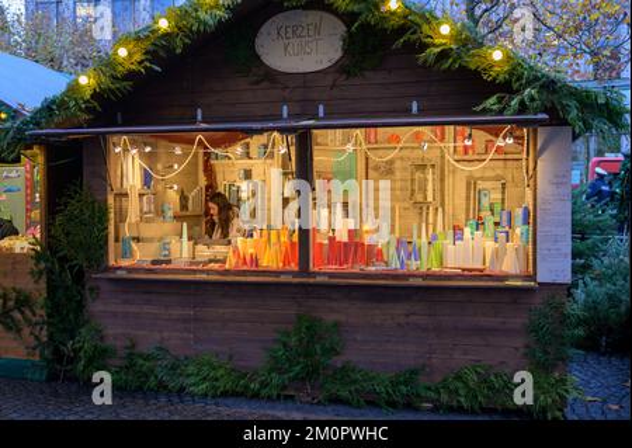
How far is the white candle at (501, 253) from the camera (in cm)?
648.8
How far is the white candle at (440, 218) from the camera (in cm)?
703.9
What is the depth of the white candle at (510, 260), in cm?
636.5
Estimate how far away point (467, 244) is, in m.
6.648
